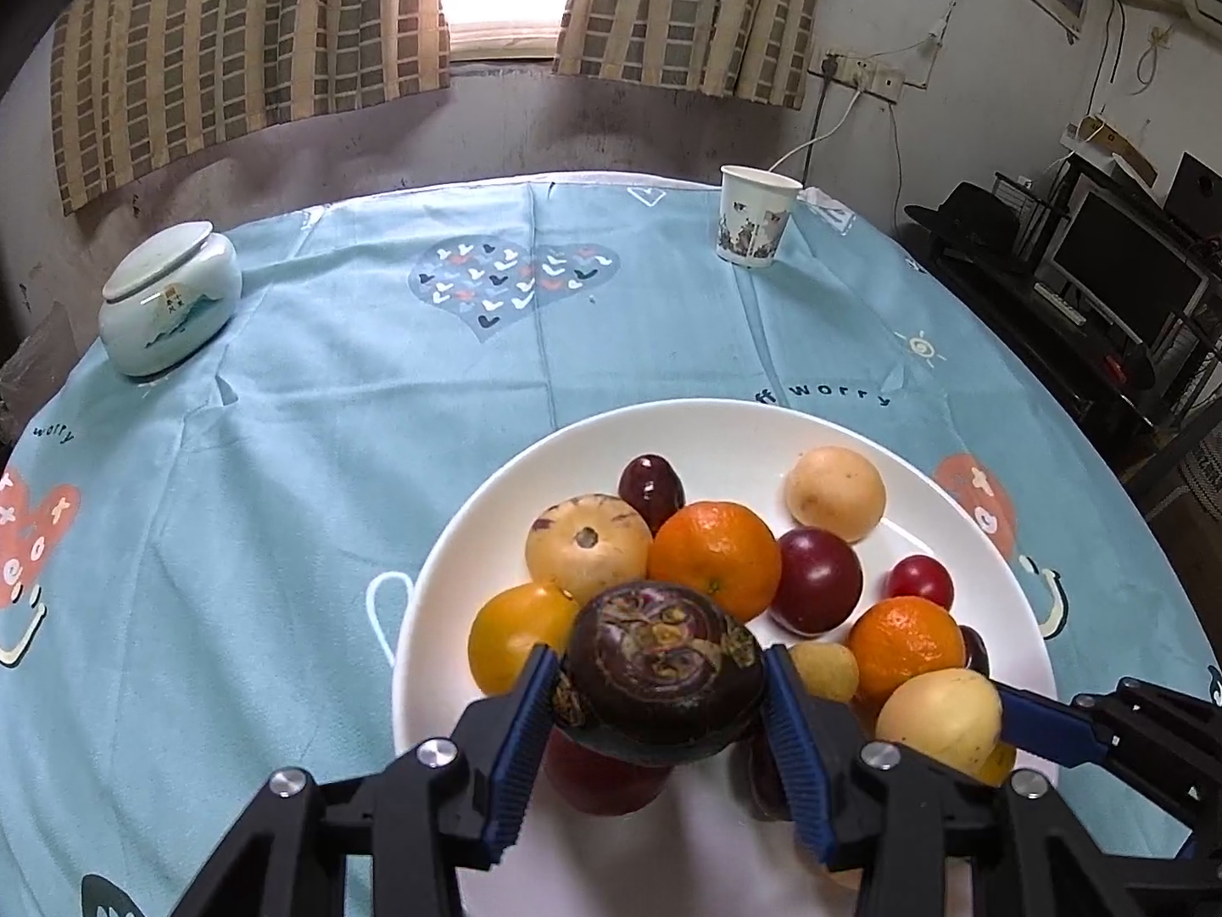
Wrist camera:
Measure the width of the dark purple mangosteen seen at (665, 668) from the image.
roughly 4.3 centimetres

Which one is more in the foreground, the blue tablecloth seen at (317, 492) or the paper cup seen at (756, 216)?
the blue tablecloth

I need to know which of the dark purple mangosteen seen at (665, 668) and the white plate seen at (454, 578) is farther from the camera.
the white plate

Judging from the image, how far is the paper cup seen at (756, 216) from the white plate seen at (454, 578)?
roughly 37.9 centimetres

